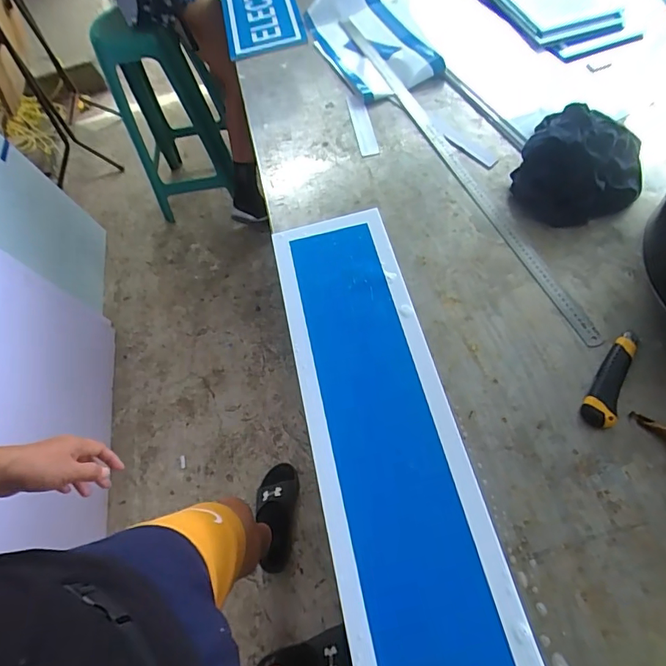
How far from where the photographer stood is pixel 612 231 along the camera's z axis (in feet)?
2.550

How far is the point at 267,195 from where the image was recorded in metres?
0.884

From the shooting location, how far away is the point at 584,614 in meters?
0.512

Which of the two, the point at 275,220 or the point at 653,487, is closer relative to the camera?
the point at 653,487

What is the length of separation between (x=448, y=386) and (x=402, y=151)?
52.2 cm

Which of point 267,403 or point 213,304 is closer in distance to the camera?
point 267,403

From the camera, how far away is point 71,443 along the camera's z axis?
0.573m

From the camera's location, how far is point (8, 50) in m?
1.589

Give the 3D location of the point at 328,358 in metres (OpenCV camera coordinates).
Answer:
(-0.007, 0.039, 0.710)

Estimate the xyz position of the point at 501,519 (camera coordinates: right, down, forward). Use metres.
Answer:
(0.208, 0.230, 0.573)

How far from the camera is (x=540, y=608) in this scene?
522 millimetres

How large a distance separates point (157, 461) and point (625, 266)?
131.7 cm

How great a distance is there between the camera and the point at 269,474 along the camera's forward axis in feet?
4.439

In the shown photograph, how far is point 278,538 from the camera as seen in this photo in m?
1.262

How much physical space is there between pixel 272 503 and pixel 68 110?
197.5cm

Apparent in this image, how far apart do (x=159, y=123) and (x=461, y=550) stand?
6.299 ft

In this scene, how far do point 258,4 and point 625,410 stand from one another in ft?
4.492

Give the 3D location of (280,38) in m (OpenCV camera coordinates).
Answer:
(-0.135, -0.763, 1.201)

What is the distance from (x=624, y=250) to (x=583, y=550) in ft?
1.556

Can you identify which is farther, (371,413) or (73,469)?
(371,413)

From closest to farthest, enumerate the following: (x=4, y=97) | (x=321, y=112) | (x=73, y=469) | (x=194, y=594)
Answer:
(x=194, y=594) → (x=73, y=469) → (x=321, y=112) → (x=4, y=97)

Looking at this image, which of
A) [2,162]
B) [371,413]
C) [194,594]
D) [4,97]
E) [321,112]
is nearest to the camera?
[194,594]

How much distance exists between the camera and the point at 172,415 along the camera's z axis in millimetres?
1492
